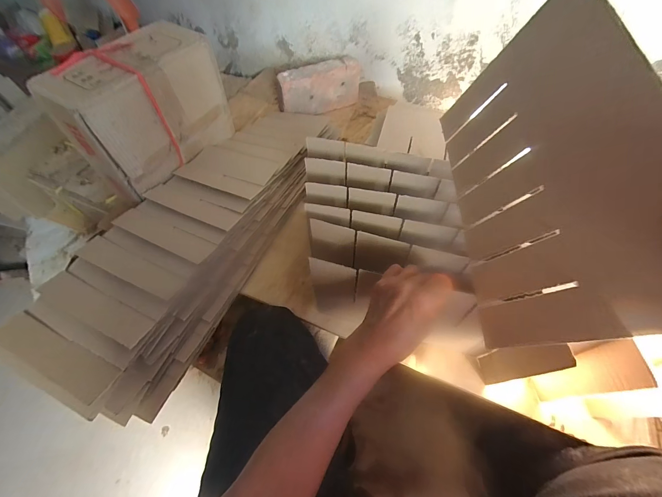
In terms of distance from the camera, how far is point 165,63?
496 millimetres

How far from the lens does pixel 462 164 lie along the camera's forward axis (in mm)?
399

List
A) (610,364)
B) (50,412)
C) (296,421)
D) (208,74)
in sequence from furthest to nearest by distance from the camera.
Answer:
(50,412) > (208,74) > (610,364) > (296,421)

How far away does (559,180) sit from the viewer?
11.11 inches

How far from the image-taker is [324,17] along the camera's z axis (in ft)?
2.662

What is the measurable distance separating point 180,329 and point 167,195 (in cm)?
26.8

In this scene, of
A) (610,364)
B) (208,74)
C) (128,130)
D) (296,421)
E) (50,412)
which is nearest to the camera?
(296,421)

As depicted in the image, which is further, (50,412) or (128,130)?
(50,412)

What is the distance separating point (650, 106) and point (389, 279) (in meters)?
0.252

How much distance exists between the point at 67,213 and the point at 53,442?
600 millimetres

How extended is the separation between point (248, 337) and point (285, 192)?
1.099 ft

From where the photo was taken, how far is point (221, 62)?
1030 millimetres

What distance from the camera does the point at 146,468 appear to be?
726mm

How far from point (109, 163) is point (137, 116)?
3.76 inches

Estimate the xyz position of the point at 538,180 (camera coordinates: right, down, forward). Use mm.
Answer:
(216, -71, 301)

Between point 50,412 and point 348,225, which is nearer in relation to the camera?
point 348,225

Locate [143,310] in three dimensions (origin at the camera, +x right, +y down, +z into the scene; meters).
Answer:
(-0.297, 0.098, 0.459)

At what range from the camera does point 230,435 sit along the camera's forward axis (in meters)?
0.412

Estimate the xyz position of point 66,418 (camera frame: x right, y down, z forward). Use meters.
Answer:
(-0.702, 0.452, 0.768)

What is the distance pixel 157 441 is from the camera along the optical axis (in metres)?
0.752

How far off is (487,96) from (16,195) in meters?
0.994

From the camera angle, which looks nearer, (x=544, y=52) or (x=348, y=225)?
(x=544, y=52)

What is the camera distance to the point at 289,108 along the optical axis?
824mm
